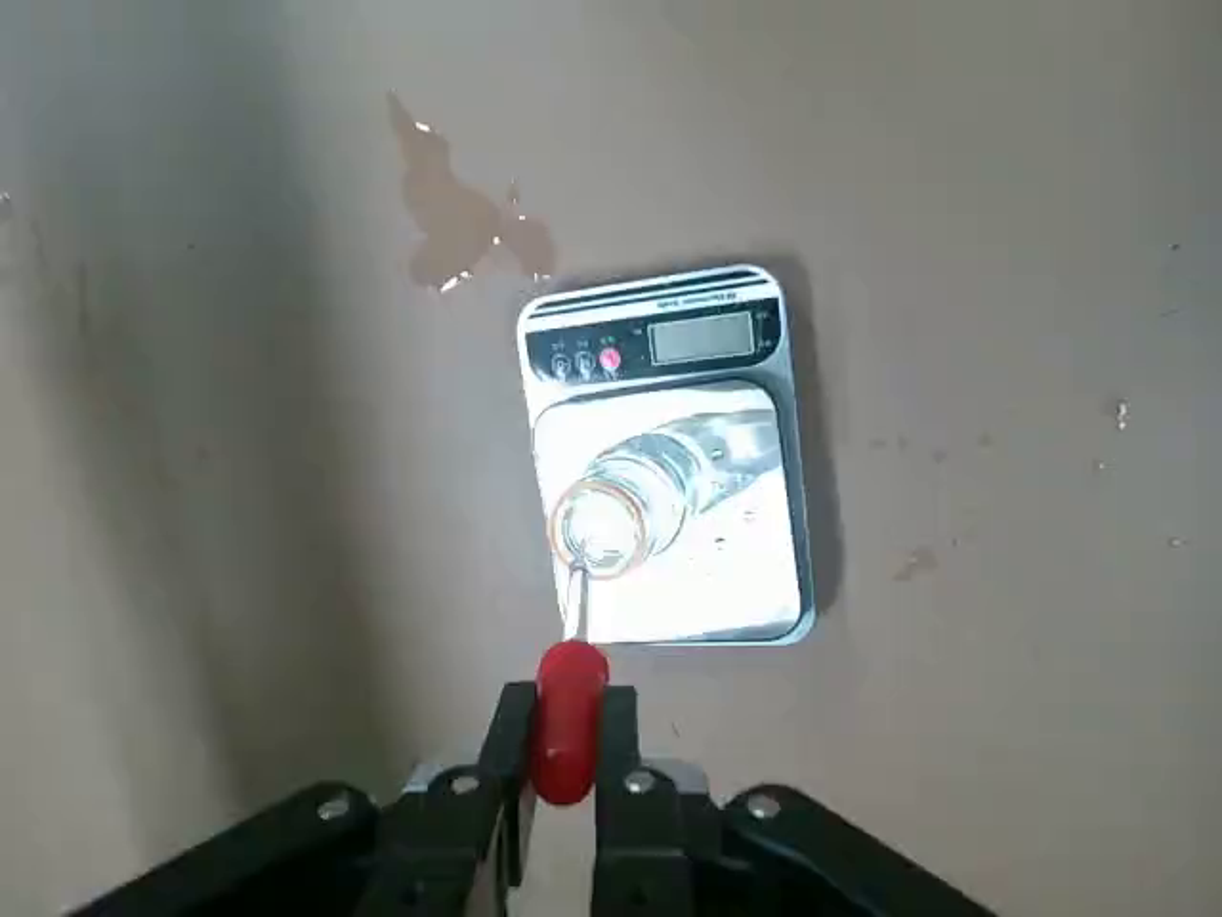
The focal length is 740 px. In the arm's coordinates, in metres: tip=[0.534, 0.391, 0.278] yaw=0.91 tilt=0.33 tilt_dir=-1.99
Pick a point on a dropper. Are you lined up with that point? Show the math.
Dropper: at (568, 736)
Going straight down, the gripper lands at: (745, 480)
Error right in the picture ≈ 0.006 m (measured parallel to the ground, though from here the point appears left of the landing spot)
Error up in the picture ≈ 0.009 m (measured parallel to the ground, though from here the point appears below the landing spot)
Picture right, in the arm's axes = (cos(yaw), sin(yaw)) = (cos(0.91), sin(0.91)) = (0.614, 0.790)
Picture up, in the arm's axes = (-sin(yaw), cos(yaw)) = (-0.790, 0.614)
Move = error right * picture right + error up * picture up = 0.006 * (0.614, 0.790) + 0.009 * (-0.790, 0.614) = (-0.003, 0.010) m
Goal = tip + move = (0.534, 0.391) + (-0.003, 0.010) = (0.531, 0.401) m
Length of the move = sqrt((-0.003)^2 + 0.010^2) = 0.010 m
Lined up (within 0.02 m)? 0.010 < 0.02, so yes
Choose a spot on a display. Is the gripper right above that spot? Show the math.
Display: at (701, 341)
Going straight down, the gripper lands at: (745, 480)
Error right in the picture ≈ -0.025 m
Error up in the picture ≈ 0.070 m
Picture right, in the arm's axes = (cos(yaw), sin(yaw)) = (cos(0.91), sin(0.91)) = (0.614, 0.790)
Picture up, in the arm's axes = (-sin(yaw), cos(yaw)) = (-0.790, 0.614)
Move = error right * picture right + error up * picture up = -0.025 * (0.614, 0.790) + 0.070 * (-0.790, 0.614) = (-0.071, 0.023) m
Goal = tip + move = (0.534, 0.391) + (-0.071, 0.023) = (0.463, 0.414) m
Length of the move = sqrt((-0.071)^2 + 0.023^2) = 0.075 m
Lined up (within 0.02 m)? 0.075 >= 0.02, so no
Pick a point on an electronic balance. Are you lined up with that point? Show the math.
Electronic balance: at (736, 593)
Going straight down, the gripper lands at: (745, 480)
Error right in the picture ≈ -0.004 m
Error up in the picture ≈ -0.062 m
Picture right, in the arm's axes = (cos(yaw), sin(yaw)) = (cos(0.91), sin(0.91)) = (0.614, 0.790)
Picture up, in the arm's axes = (-sin(yaw), cos(yaw)) = (-0.790, 0.614)
Move = error right * picture right + error up * picture up = -0.004 * (0.614, 0.790) + (-0.062) * (-0.790, 0.614) = (0.047, -0.041) m
Goal = tip + move = (0.534, 0.391) + (0.047, -0.041) = (0.581, 0.350) m
Length of the move = sqrt(0.047^2 + (-0.041)^2) = 0.062 m
Lined up (within 0.02 m)? 0.062 >= 0.02, so no
